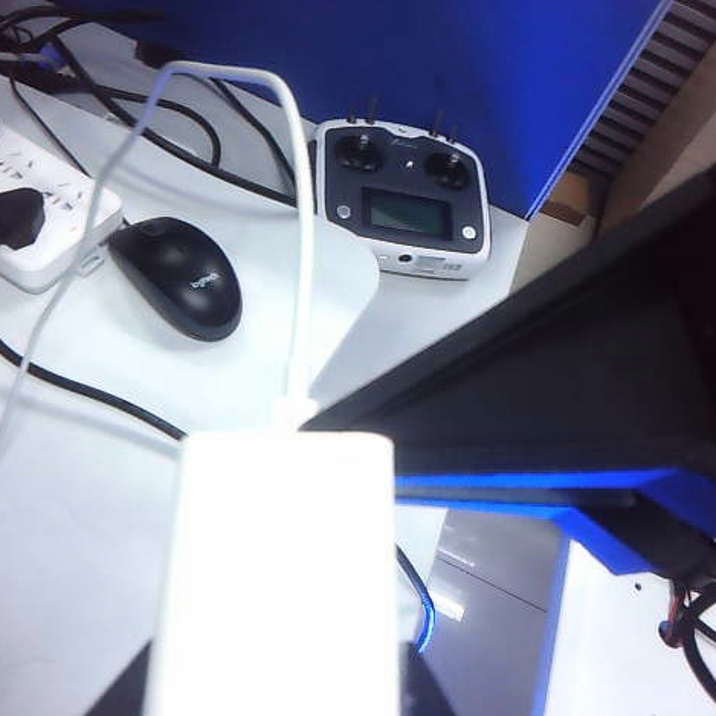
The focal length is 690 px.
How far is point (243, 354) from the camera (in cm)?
48.0
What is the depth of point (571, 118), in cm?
64.0
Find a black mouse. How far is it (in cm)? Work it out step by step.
Location: (185, 275)
Opposite edges: (140, 221), (232, 332)
Size in the image = sqrt((232 - 140)^2 + (332 - 221)^2) = 144 px
Physical size: about 10.1 cm
Distance = focal length * physical size / size in the image = 690 * 10.1 / 144 = 48.4 cm
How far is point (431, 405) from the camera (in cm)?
12.5
